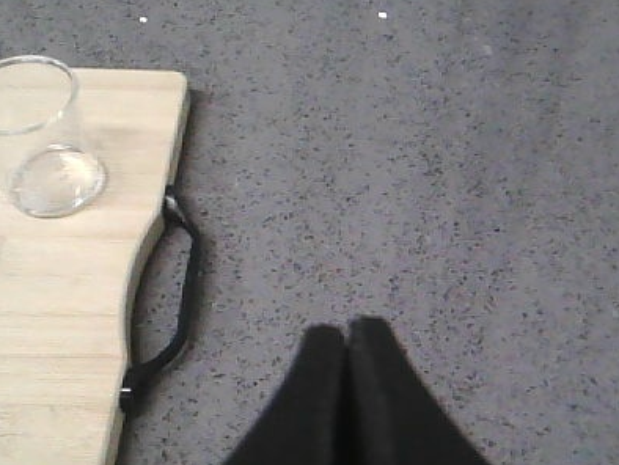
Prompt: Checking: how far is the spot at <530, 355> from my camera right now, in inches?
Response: It's roughly 13.3 in from the lens.

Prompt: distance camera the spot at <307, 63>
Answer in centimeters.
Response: It's about 45.9 cm away.

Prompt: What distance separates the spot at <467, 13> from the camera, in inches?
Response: That's 19.2 in.

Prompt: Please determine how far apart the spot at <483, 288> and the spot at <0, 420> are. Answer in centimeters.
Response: 20.9 cm or so.

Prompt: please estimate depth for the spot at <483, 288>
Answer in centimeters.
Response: Maybe 36.0 cm.

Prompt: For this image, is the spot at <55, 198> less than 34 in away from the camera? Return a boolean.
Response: True

